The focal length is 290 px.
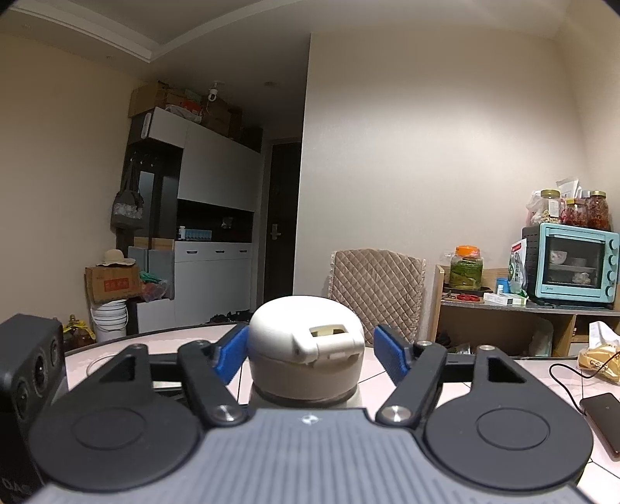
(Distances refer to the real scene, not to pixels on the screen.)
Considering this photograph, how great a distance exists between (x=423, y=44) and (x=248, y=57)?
4.305 ft

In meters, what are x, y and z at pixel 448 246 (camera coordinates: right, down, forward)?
(0.640, -0.070, 1.251)

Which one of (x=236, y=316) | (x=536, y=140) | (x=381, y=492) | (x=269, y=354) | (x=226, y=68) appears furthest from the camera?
(x=236, y=316)

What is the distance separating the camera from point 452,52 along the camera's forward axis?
116.7cm

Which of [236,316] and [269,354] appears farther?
[236,316]

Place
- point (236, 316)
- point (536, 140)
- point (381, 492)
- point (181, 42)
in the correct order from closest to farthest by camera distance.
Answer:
point (381, 492), point (536, 140), point (181, 42), point (236, 316)

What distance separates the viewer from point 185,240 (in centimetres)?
233.8

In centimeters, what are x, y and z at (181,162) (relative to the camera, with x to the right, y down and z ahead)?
(-111.0, -84.3, 218.7)

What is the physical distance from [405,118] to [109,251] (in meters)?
2.19

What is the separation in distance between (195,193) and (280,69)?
130.6 centimetres

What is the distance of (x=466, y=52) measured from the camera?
1.13m

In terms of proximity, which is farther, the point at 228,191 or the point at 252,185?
the point at 252,185

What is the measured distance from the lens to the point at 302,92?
235.4 centimetres

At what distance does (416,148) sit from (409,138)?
6.4cm

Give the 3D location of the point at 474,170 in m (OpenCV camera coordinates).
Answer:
(0.780, -0.439, 1.186)

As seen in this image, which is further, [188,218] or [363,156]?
[188,218]

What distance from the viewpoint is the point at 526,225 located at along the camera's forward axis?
109.1cm

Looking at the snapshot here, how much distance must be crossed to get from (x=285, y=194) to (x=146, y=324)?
80.70 inches

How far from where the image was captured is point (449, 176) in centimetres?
123.7

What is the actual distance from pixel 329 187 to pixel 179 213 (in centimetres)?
165.4

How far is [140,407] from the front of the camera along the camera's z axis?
0.173 feet

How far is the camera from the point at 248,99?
2.48 meters

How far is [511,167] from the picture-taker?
110.7 cm
